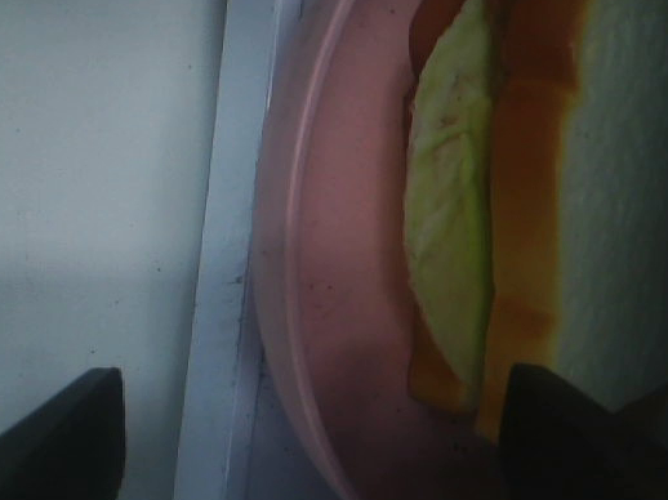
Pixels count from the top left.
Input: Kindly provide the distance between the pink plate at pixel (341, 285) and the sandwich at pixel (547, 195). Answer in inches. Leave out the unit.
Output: 2.4
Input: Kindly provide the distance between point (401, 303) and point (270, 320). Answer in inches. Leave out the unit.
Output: 2.6
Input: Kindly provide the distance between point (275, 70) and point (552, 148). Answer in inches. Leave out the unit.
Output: 2.9
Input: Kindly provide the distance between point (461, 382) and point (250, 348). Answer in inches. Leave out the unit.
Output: 2.5
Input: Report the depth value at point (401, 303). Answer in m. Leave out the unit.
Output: 0.202
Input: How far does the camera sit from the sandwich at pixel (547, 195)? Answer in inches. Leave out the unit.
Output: 6.7
